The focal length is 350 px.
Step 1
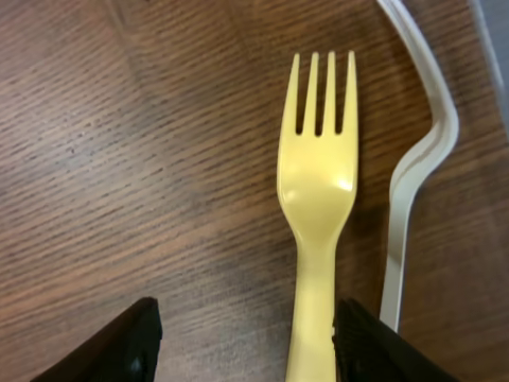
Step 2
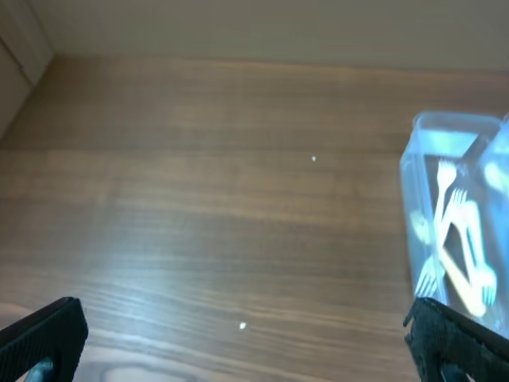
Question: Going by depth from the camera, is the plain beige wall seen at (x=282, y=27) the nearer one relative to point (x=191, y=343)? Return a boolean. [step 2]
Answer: False

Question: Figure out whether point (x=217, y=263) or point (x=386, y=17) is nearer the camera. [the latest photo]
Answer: Point (x=217, y=263) is the nearer one.

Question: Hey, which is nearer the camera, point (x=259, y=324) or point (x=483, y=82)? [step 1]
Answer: That would be point (x=483, y=82).

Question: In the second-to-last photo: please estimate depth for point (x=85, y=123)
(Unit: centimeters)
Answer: Somewhere near 11.8 cm.

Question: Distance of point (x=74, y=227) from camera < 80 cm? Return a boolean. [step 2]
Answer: True

